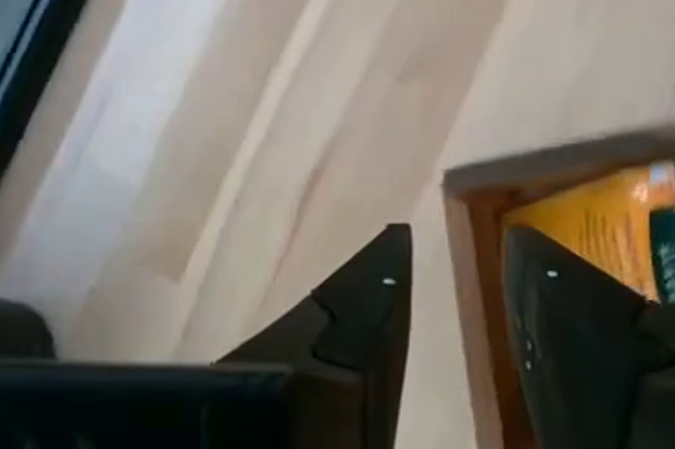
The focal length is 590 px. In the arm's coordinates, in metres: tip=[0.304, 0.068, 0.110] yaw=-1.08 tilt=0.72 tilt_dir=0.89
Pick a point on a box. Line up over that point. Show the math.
Box: at (499, 184)
Spot straight below the gripper: (526, 298)
Offset right in the image ~ 0.001 m
Offset up in the image ~ 0.028 m
Image right, in the arm's axes = (cos(yaw), sin(yaw)) = (cos(-1.08), sin(-1.08)) = (0.471, -0.882)
Image up, in the arm's axes = (-sin(yaw), cos(yaw)) = (0.882, 0.471)
Move = offset right * image right + offset up * image up = 0.001 * (0.471, -0.882) + 0.028 * (0.882, 0.471) = (0.025, 0.012) m
Goal = tip + move = (0.304, 0.068) + (0.025, 0.012) = (0.329, 0.080) m
Distance to move = sqrt(0.025**2 + 0.012**2) = 0.028 m
Lined up before moving (within 0.02 m)? 0.028 >= 0.02, so no
